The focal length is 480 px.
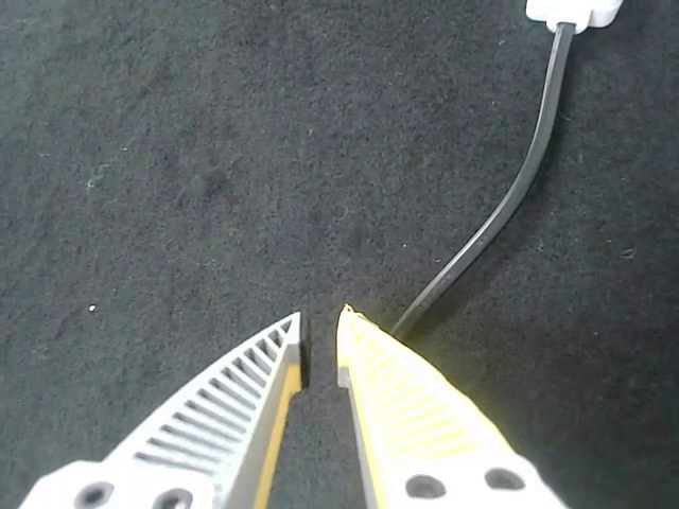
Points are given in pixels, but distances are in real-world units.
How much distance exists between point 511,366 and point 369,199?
0.227 ft

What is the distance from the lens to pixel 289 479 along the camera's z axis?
150mm

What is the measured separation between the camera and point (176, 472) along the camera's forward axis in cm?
7.5

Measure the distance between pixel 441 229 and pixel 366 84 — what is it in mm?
62

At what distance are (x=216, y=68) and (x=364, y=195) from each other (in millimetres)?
84

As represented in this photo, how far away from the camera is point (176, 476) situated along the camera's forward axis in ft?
0.242

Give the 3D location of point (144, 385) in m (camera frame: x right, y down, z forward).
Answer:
(-0.064, 0.048, 0.170)

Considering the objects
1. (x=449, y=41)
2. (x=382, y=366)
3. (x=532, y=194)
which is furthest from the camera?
(x=449, y=41)

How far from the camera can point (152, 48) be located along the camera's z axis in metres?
0.207

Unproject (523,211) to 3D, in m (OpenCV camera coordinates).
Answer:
(0.062, -0.012, 0.153)

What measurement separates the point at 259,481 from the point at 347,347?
3.7 cm

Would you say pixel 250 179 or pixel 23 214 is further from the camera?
pixel 23 214

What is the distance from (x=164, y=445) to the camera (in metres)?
0.085

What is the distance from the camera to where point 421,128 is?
0.552 feet

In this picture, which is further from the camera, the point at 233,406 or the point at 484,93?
the point at 484,93

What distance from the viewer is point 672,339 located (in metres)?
0.135

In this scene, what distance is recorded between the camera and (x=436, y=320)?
0.495ft

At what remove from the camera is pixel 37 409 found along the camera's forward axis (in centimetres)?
17.8

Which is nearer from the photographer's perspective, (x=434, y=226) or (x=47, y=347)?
(x=434, y=226)

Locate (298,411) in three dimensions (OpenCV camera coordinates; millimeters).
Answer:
(-9, 52, 155)

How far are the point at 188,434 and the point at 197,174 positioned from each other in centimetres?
11.9

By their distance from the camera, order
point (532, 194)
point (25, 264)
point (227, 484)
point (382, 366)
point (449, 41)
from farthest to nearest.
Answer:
point (25, 264) > point (449, 41) > point (532, 194) > point (382, 366) > point (227, 484)
